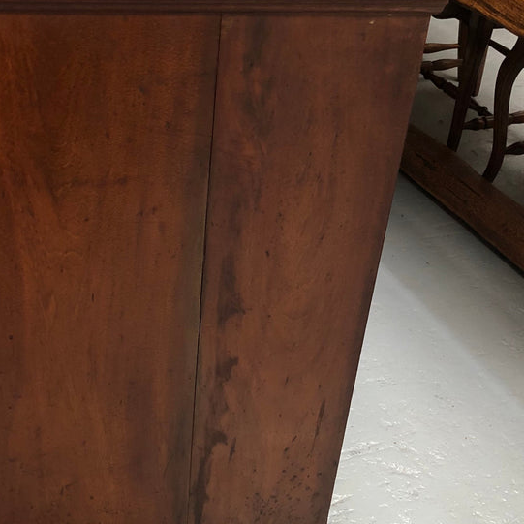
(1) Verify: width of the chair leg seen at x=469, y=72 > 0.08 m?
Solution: no
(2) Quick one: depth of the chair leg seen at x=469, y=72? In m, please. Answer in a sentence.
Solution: The chair leg seen at x=469, y=72 lies at roughly 2.85 m from the camera.
